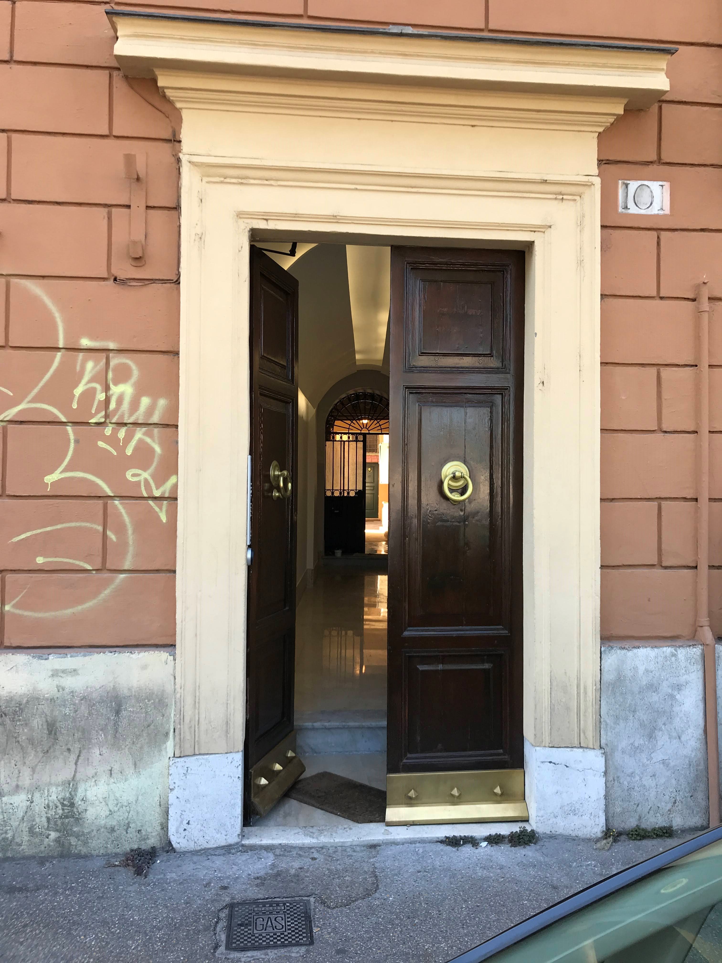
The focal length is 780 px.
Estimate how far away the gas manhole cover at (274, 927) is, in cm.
279.8
